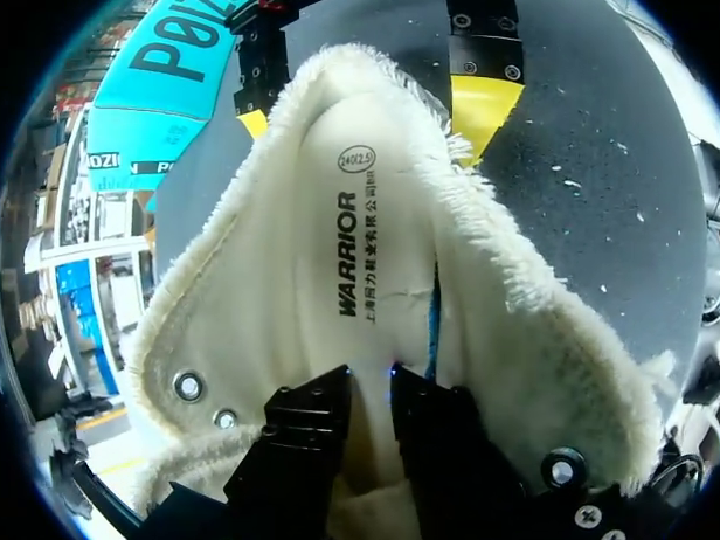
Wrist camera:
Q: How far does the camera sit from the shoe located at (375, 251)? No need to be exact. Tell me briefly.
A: 92 millimetres or so.
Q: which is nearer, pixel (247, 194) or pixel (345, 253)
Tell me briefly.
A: Pixel (247, 194) is nearer the lens.
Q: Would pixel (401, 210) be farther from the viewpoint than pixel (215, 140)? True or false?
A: False
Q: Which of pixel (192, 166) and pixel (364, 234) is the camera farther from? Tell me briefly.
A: That would be pixel (192, 166).
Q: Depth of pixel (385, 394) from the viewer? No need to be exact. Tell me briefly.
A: That's 96 millimetres.
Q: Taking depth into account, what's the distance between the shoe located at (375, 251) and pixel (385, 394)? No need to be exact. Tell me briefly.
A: About 60 millimetres.
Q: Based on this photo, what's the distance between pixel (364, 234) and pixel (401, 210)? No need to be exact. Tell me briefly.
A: That's roughly 17 millimetres.
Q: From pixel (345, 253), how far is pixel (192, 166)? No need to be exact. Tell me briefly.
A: It's about 232 millimetres.
